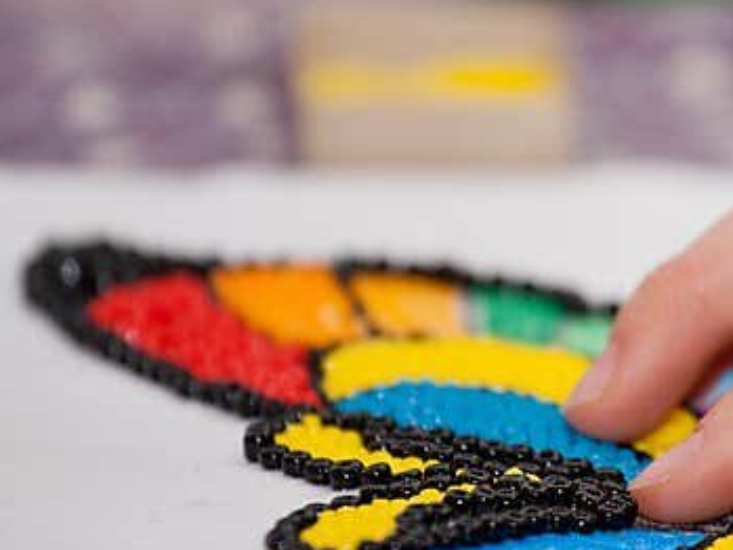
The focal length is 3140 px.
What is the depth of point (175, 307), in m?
0.32
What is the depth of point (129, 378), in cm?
30.1
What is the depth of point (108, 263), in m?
0.32
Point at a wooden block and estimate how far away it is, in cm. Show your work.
Position in the image: (431, 78)
Edge pixels: (292, 72), (570, 82)
Apparent span = sqrt((570 - 292)**2 + (82 - 72)**2) = 278 px
True span ~ 3.3 cm
Distance from the camera = focal length * true span / apparent span = 3140 * 3.3 / 278 = 37.3 cm
